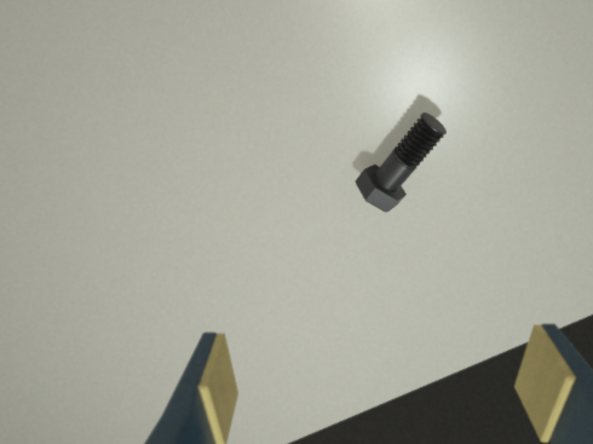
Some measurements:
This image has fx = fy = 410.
1. How far is the bolt displaced sideways from the gripper fingers?
A) right 0.031m B) left 0.031m
A
2. The spot at (159, 351), left of the hand or right of it?
A) right B) left
B
3. In which direction and by how much should the end effector translate sideways to align with the spot at (174, 87)?
A) left 0.112m B) right 0.112m
A
4. If we only count the gripper's forward direction, how far is the spot at (159, 351) from the fingertips?
A) 0.842m B) 0.264m C) 0.471m
B
